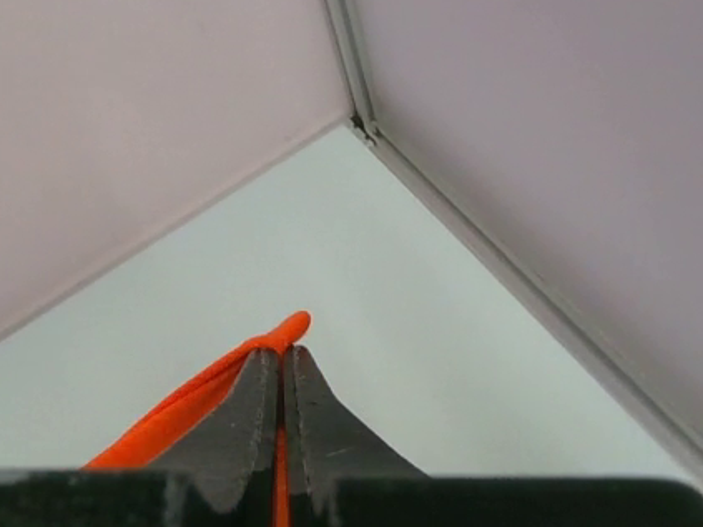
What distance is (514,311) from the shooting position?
26.19 inches

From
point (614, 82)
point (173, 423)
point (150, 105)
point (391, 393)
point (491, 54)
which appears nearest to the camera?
point (173, 423)

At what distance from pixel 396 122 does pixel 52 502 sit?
826mm

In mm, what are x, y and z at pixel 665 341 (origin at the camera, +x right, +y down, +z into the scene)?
(262, 66, 568)

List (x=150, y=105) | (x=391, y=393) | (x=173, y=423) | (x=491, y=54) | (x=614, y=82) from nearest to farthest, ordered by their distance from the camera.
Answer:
(x=173, y=423) → (x=614, y=82) → (x=491, y=54) → (x=391, y=393) → (x=150, y=105)

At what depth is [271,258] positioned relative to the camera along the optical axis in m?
0.767

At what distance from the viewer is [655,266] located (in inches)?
20.44

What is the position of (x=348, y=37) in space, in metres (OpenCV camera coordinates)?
(-0.005, -0.270, 0.788)

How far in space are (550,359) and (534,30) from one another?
0.303 m

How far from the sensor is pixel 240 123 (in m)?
0.809

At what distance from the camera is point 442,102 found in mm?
684

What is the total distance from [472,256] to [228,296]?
27.8cm

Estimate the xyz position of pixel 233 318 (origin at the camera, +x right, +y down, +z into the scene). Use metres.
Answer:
(-0.135, 0.063, 0.732)

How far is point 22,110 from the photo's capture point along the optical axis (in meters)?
0.645

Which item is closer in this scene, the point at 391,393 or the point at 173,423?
the point at 173,423

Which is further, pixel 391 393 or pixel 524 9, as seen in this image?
pixel 391 393

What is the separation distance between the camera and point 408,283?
2.328 feet

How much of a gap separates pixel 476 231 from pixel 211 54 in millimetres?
357

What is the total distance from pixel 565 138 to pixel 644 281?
5.23 inches

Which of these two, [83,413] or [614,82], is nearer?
[614,82]

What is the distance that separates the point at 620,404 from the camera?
23.56 inches

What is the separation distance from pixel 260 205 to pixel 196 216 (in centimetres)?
8.6

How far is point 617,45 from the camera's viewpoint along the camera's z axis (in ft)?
1.372
